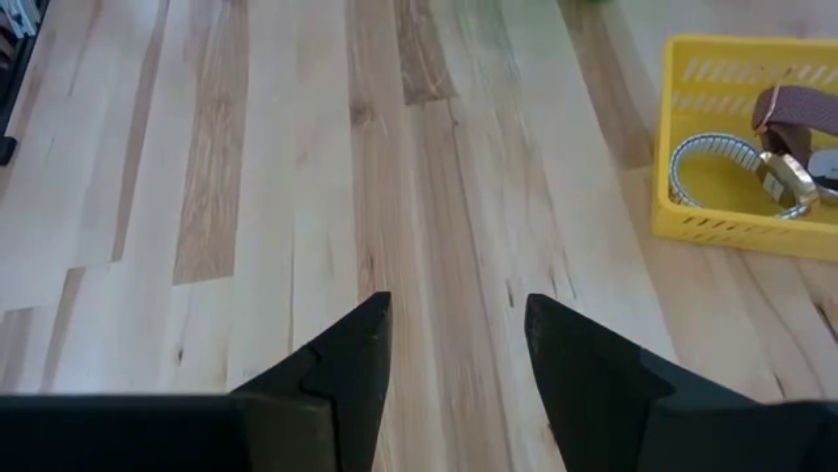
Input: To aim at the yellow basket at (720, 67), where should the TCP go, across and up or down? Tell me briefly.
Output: Roughly 16.4 centimetres right and 6.3 centimetres up.
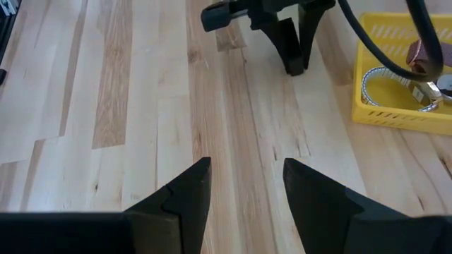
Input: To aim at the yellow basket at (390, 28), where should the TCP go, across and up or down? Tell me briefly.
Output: Roughly 16.3 centimetres right and 7.0 centimetres up.
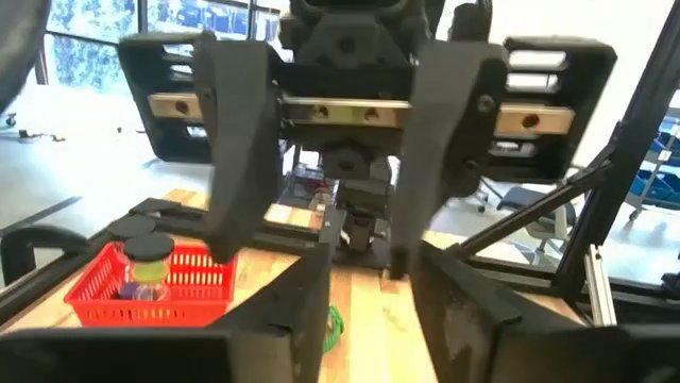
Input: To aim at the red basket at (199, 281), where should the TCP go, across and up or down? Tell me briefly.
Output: Roughly 19.9 centimetres left and 20.4 centimetres down.
